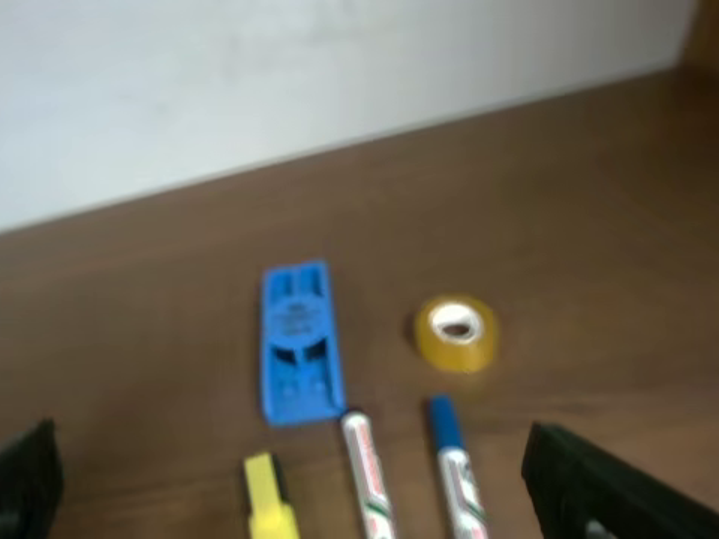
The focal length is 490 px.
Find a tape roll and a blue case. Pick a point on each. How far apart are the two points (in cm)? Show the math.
Tape roll: pixel (456, 327), depth ~ 35.4 cm
Blue case: pixel (303, 382), depth ~ 33.9 cm
Offset in the image plane ~ 11.7 cm
Depth offset = 35.4 - 33.9 = 1.5 cm
Distance = sqrt(offset in the image plane**2 + depth offset**2) = sqrt(11.7**2 + 1.5**2) = 11.8 cm
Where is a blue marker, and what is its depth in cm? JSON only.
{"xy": [466, 509], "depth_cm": 24.8}
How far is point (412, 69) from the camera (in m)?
0.576
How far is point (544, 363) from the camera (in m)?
0.321
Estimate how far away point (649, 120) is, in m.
0.525
